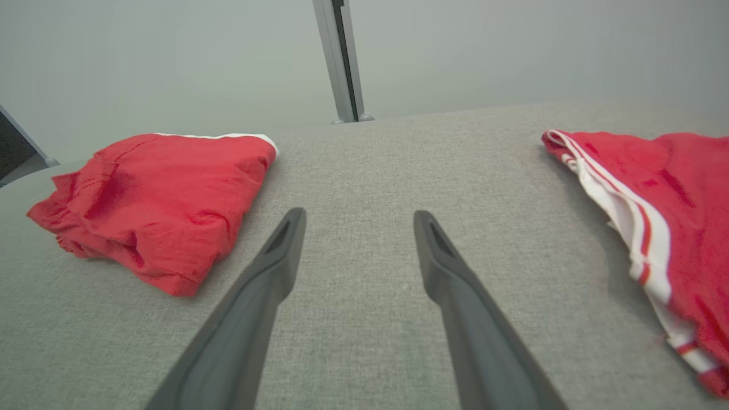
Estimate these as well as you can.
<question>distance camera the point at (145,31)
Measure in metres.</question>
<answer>Estimated at 0.57m.</answer>
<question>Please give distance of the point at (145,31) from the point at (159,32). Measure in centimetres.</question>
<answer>It's about 3cm.</answer>
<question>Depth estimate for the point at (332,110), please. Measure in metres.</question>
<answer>The camera is 0.66m from the point at (332,110).</answer>
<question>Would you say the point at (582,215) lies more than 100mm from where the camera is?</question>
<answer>Yes</answer>
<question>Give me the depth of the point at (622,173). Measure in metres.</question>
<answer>Roughly 0.19m from the viewpoint.</answer>
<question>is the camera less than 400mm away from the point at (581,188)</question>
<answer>Yes</answer>
